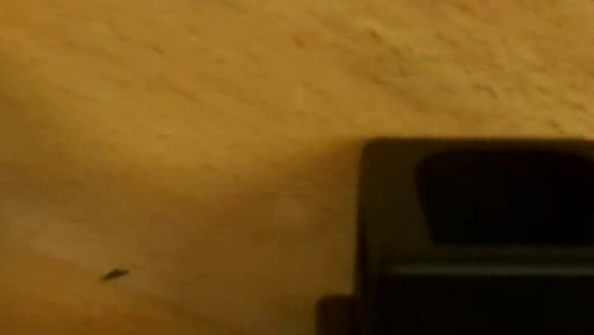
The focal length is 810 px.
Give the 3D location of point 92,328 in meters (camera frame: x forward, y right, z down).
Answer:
(0.163, -0.041, 0.033)

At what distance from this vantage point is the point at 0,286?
16.0 centimetres

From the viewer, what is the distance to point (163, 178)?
149 millimetres

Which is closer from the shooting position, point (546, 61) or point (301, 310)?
point (546, 61)

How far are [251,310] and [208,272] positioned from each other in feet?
0.039

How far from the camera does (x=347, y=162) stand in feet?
0.483

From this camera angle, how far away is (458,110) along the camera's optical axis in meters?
0.143

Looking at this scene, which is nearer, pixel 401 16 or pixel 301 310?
pixel 401 16

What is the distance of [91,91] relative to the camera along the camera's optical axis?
142 millimetres

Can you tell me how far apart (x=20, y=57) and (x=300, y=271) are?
6.3 centimetres

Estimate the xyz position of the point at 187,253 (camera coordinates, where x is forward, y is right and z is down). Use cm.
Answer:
(15.6, -2.1, 1.7)

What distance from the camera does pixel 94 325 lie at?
0.163m

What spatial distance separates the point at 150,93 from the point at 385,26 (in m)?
0.042

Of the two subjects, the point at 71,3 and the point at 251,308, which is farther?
the point at 251,308

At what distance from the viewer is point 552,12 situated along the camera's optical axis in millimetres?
136

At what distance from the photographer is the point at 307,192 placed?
150mm

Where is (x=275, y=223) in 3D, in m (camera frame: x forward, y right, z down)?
(0.153, -0.004, 0.011)

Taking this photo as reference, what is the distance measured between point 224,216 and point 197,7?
0.127 feet

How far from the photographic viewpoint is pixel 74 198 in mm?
151

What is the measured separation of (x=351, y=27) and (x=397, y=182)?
1.08 inches
